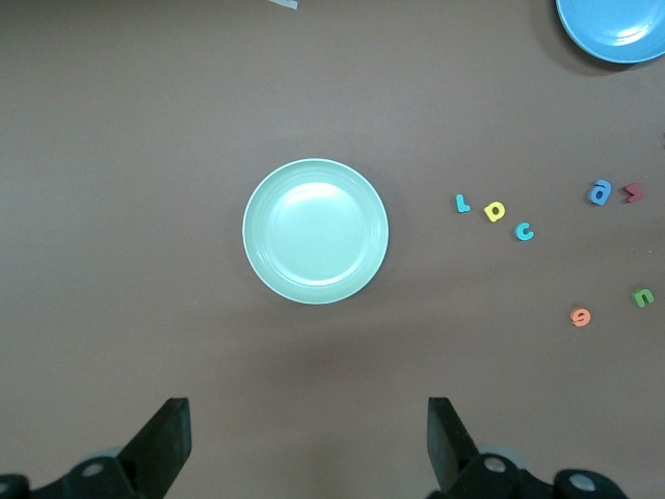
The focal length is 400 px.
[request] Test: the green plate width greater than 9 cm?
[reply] Yes
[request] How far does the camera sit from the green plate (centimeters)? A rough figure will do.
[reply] 56 cm, roughly.
